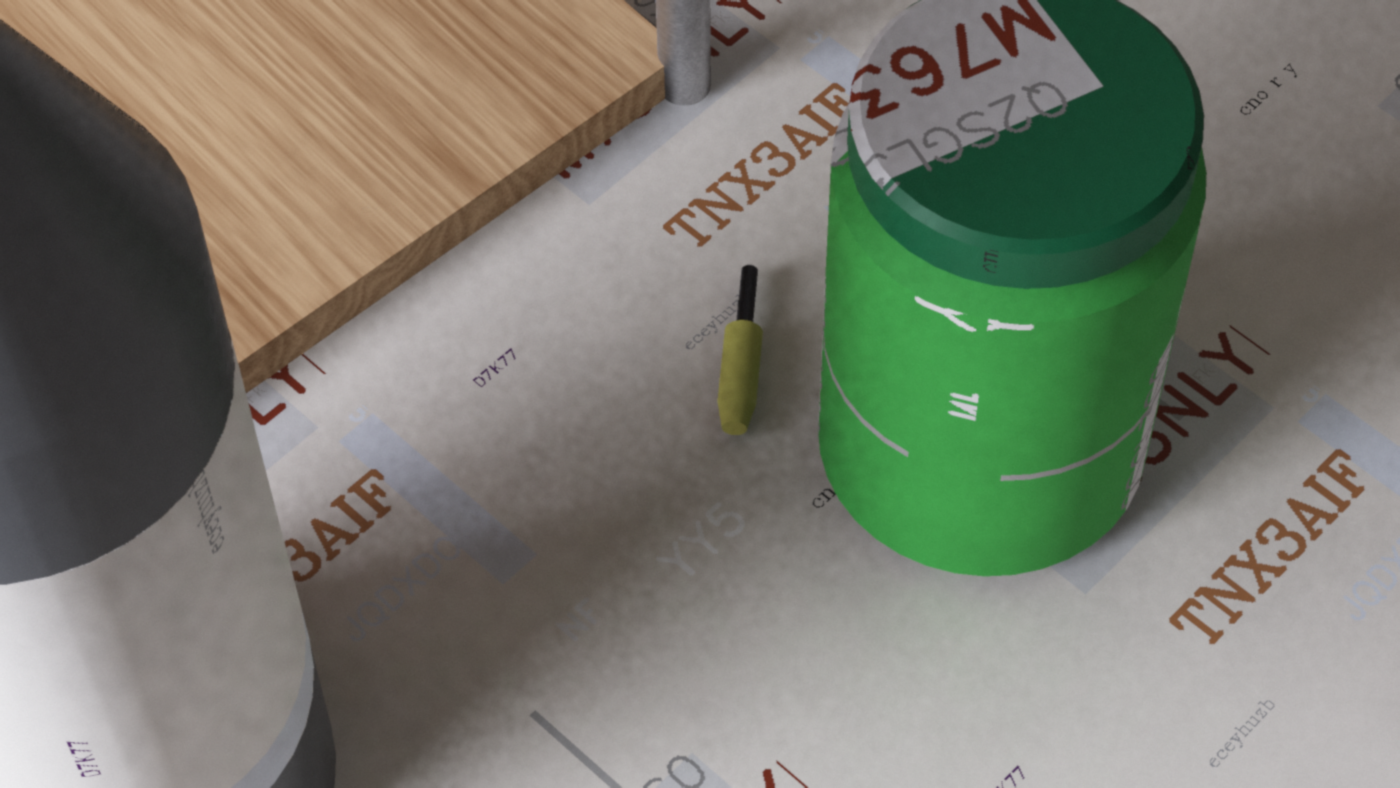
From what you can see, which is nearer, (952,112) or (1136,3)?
(952,112)

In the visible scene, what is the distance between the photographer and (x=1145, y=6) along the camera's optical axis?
72.5 centimetres

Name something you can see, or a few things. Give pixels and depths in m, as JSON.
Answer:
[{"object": "plug", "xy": [740, 360], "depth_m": 0.657}]

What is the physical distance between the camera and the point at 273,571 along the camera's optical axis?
52.9 cm

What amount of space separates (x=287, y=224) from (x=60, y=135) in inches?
9.82

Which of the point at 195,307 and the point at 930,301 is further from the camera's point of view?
the point at 930,301

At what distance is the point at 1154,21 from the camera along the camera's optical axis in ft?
2.37

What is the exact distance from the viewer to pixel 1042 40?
55.9cm

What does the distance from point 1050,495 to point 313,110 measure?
209 millimetres

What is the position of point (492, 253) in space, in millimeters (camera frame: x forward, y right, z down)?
(685, -49, -33)

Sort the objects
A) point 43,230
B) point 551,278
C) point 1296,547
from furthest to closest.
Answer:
1. point 551,278
2. point 1296,547
3. point 43,230

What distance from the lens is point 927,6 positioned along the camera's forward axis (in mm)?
564

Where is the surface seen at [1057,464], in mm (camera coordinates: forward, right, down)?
(593, 74, 15)

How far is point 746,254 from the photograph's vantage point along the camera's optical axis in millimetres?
684

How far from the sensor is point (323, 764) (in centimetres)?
59.6

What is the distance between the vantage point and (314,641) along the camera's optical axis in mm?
629

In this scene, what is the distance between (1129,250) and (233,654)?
0.597 ft

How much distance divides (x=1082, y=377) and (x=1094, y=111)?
0.05 metres
